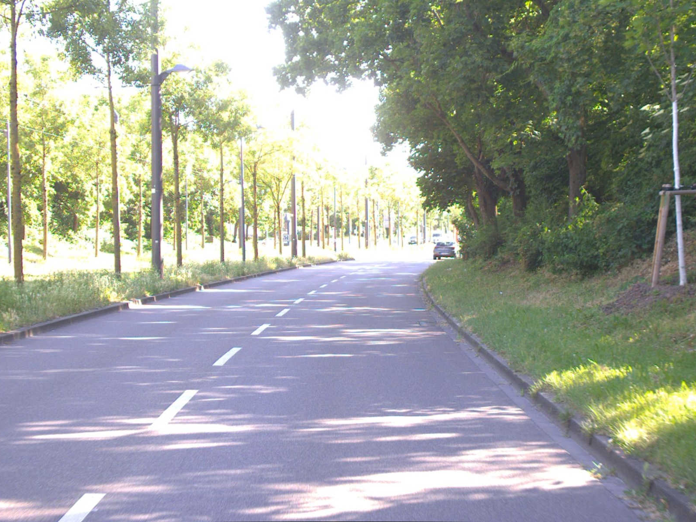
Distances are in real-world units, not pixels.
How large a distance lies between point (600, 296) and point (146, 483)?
14.5 metres

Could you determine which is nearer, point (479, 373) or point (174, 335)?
point (479, 373)

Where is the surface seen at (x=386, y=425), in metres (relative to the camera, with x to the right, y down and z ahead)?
(0.32, 1.35, 12.37)

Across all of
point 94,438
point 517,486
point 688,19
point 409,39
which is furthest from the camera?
point 409,39

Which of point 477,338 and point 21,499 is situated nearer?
point 21,499

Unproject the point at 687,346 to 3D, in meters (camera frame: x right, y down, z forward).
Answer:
(3.62, 0.91, 15.93)

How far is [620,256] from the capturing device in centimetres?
2539

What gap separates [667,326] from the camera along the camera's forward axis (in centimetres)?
1710

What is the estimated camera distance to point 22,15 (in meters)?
28.0

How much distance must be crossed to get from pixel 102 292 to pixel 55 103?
38981 millimetres

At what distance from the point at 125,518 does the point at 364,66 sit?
29.6 metres

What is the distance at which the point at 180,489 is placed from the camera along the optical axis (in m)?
9.07

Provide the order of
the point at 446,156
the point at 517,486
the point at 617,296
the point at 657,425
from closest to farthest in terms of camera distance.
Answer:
the point at 517,486
the point at 657,425
the point at 617,296
the point at 446,156

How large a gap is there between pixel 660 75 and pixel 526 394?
9211 millimetres

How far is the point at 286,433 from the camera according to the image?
11.7 meters

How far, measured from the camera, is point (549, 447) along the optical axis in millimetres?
11113

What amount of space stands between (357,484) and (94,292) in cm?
2003

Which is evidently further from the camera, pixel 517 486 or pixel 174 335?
pixel 174 335

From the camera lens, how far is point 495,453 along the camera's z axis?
10814mm

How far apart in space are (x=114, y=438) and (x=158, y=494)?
235 centimetres

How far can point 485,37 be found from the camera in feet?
92.2

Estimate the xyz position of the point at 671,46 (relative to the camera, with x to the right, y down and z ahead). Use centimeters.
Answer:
(422, -278, 1945)

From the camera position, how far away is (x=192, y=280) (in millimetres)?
42727
